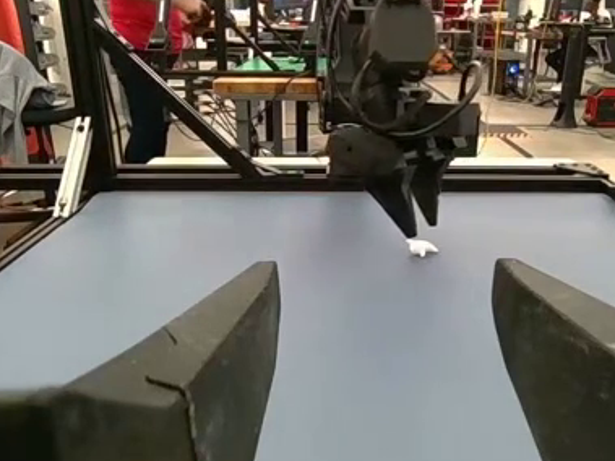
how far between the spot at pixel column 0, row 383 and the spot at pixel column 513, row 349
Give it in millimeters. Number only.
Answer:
393
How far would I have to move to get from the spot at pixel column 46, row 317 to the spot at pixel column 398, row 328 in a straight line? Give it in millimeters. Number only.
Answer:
297
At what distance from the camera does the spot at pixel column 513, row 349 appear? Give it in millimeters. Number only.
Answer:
96
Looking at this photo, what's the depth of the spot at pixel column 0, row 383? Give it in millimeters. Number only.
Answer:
385
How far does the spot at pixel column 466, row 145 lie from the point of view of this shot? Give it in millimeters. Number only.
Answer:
543
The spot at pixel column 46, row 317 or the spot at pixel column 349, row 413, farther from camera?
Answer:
spot at pixel column 46, row 317
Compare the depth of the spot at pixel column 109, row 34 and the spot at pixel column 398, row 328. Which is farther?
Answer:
spot at pixel column 109, row 34
